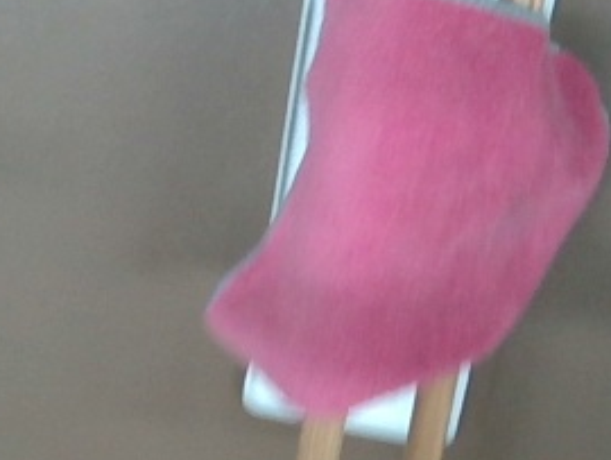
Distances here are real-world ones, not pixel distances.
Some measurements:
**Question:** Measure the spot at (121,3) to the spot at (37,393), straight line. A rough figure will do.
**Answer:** 205 mm

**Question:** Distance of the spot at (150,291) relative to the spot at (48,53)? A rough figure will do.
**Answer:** 124 mm

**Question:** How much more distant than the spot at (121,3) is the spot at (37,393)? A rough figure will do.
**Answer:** 61 mm

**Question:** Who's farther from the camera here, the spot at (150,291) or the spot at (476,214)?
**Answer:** the spot at (150,291)

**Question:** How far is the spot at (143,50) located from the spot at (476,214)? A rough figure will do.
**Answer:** 189 mm

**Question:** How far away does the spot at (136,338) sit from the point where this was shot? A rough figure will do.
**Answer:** 445 mm

